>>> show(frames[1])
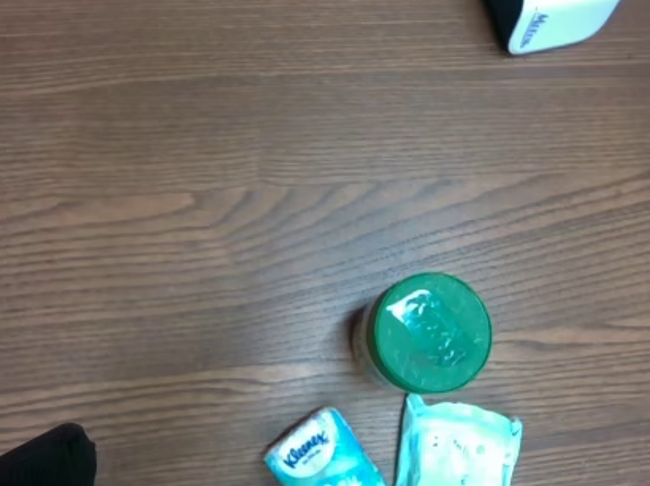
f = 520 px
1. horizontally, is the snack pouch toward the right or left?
Right.
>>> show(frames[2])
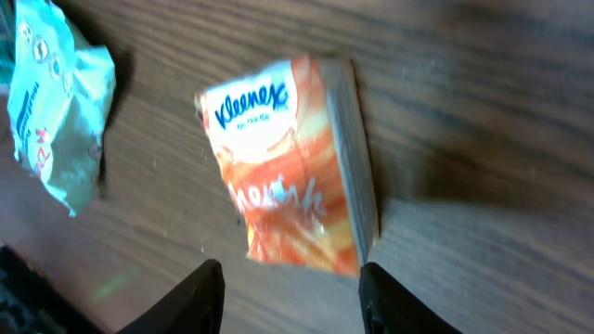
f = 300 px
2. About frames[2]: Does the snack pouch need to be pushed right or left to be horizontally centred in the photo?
Right.
